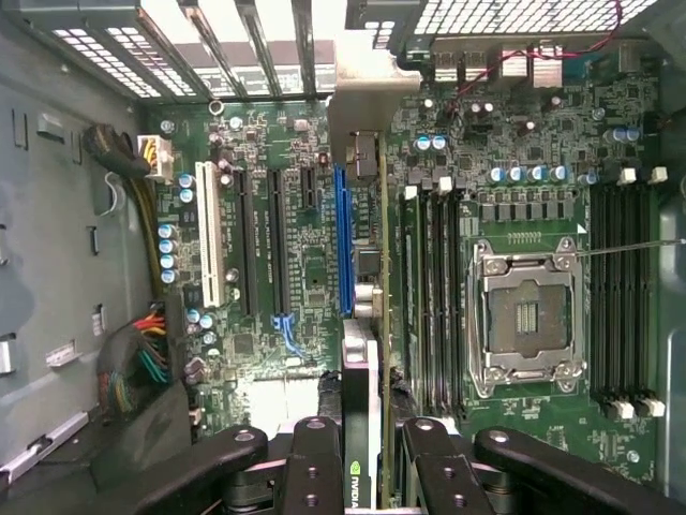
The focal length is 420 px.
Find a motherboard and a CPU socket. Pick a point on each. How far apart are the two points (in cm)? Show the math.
Motherboard: at (516, 181), depth: about 26.2 cm
CPU socket: at (525, 297), depth: about 27.0 cm
Difference in the image plane: about 7.3 cm
Depth difference = 27.0 - 26.2 = 0.8 cm
Distance = sqrt(difference in the image plane^2 + depth difference^2) = sqrt(7.3^2 + 0.8^2) = 7.3 cm
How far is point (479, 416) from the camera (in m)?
0.278
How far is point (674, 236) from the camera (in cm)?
26.7
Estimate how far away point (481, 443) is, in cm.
9.8
